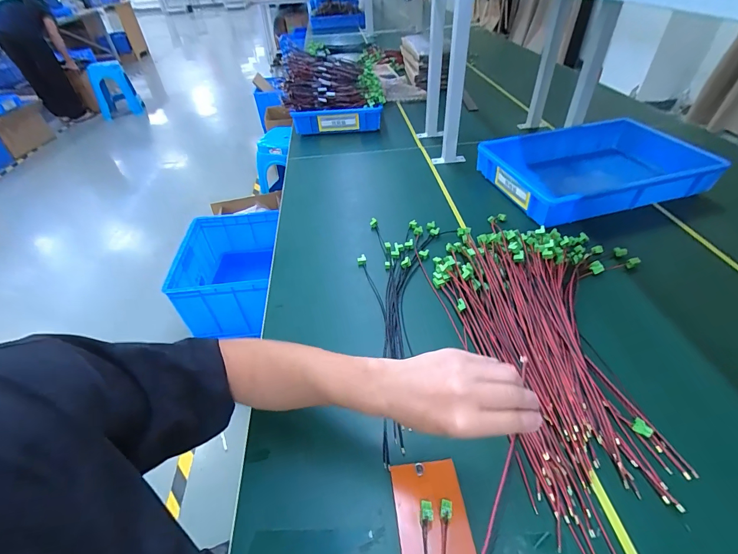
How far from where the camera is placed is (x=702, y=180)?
0.757 meters

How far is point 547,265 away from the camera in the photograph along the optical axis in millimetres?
621

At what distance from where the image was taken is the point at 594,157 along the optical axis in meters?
0.955

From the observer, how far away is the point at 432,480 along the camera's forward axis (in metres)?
0.397

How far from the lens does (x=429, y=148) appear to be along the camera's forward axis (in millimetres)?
1063

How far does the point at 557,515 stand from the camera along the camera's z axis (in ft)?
1.220

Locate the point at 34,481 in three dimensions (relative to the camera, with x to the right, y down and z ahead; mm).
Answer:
(-198, 122, 213)

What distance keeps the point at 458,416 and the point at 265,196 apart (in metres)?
1.426

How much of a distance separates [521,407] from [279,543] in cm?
27.9

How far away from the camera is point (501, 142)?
0.887 metres

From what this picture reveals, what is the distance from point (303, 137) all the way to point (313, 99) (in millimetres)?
123

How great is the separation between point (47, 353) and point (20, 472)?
8.4 centimetres

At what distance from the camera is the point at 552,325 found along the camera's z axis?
1.740 ft

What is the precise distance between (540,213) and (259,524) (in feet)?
2.267

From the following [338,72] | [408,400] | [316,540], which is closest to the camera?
[408,400]

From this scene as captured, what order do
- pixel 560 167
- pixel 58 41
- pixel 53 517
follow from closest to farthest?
pixel 53 517, pixel 560 167, pixel 58 41

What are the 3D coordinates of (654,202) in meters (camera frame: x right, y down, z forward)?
(0.614, -0.161, 0.773)

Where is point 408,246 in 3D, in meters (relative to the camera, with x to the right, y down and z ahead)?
(0.077, -0.059, 0.703)

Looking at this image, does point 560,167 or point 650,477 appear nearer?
point 650,477

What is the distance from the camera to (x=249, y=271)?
137.5 centimetres

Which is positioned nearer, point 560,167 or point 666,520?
point 666,520

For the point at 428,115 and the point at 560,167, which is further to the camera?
the point at 428,115

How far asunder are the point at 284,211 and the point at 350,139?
0.432m
